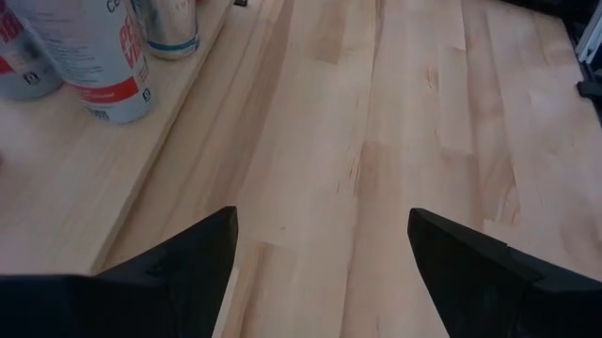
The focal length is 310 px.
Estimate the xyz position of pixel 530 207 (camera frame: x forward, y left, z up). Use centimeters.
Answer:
(33.8, -25.5, -4.0)

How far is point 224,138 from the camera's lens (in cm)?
31.1

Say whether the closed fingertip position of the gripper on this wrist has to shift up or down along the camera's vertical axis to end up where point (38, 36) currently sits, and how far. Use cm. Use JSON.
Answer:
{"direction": "up", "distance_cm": 9.8}

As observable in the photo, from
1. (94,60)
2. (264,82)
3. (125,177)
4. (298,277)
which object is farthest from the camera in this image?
(264,82)

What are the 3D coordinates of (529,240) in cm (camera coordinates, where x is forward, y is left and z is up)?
(31.8, -23.9, -7.3)

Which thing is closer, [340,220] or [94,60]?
[94,60]

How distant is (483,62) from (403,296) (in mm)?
368

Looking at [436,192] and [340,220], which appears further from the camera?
[436,192]

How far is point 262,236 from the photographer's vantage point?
0.273 metres

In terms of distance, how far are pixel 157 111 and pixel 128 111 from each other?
27mm

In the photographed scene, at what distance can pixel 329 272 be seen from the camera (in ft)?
0.879

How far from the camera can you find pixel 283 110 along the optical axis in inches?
13.40

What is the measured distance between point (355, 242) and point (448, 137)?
184 mm

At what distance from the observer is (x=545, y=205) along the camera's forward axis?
0.344 meters

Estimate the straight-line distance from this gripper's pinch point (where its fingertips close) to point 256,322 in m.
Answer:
0.171

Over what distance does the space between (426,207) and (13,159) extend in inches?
14.04

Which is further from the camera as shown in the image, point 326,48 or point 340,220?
point 326,48

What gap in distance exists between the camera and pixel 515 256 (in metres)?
0.071

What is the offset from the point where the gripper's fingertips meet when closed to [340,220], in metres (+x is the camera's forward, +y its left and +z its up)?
(0.183, -0.026, -0.027)

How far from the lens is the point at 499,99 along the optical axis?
413 millimetres

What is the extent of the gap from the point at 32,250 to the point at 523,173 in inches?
18.54

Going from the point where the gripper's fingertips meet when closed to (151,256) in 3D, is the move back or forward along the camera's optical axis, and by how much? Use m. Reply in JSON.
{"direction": "back", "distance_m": 0.045}

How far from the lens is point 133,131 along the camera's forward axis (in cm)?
24.9

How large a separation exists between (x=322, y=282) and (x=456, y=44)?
404 mm

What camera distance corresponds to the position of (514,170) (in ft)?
1.179

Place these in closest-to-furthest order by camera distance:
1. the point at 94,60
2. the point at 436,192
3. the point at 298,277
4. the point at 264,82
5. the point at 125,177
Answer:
the point at 94,60 → the point at 125,177 → the point at 298,277 → the point at 436,192 → the point at 264,82

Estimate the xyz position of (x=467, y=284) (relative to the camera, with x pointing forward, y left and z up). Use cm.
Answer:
(7.8, -4.3, -2.9)
